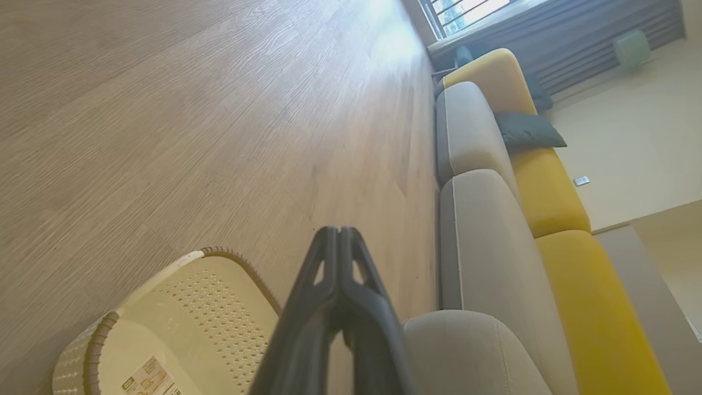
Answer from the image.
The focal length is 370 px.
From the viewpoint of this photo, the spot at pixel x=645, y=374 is 1.403m away.
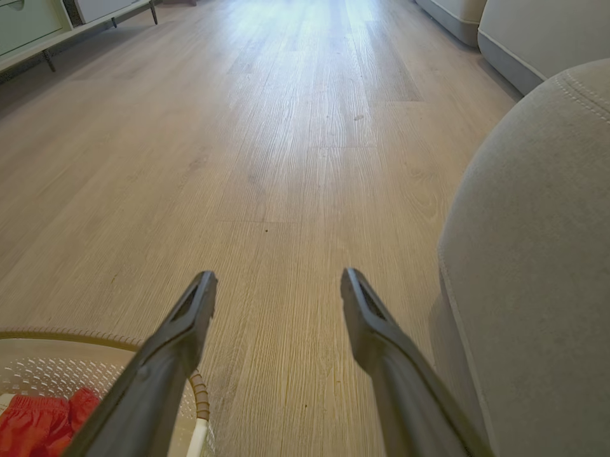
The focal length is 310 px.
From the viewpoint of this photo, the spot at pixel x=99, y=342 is 0.302m away.
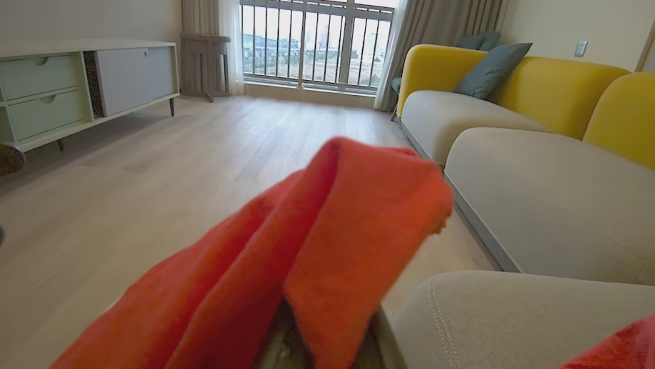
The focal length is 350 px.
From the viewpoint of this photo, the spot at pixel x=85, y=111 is 1.697m away.
